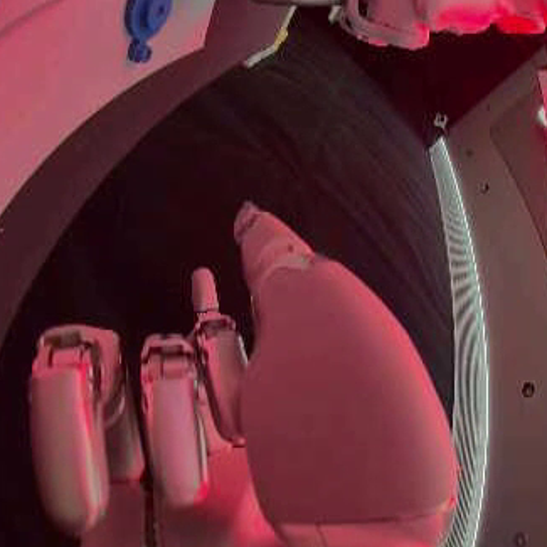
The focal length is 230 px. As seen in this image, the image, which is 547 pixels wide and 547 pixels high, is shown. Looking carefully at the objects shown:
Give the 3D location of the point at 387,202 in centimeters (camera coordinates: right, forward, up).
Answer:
(66.9, 123.4, 34.8)

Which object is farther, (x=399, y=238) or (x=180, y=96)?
(x=399, y=238)

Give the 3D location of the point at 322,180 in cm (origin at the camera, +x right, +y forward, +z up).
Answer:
(22.4, 102.1, 34.6)

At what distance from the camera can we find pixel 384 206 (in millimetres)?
1203

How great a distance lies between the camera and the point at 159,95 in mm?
281

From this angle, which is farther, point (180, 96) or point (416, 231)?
point (416, 231)

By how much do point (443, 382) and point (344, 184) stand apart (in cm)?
100.4

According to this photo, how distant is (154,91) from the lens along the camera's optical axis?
10.42 inches

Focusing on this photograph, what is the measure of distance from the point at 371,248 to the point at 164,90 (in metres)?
0.968

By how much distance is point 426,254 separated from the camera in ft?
4.138

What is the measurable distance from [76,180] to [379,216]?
1.240m

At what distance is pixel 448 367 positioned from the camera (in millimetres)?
1034

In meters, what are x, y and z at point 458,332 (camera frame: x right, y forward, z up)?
(1.165, 1.128, -0.254)

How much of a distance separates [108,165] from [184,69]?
6.73 inches

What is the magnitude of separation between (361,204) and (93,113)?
1.121 metres

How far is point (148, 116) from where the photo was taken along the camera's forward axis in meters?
0.289

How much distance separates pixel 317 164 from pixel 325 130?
0.296 meters

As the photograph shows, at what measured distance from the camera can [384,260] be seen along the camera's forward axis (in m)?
1.037

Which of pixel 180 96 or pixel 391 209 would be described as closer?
pixel 180 96

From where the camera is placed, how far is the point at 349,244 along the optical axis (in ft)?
3.143

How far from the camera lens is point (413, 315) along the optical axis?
101.3 cm
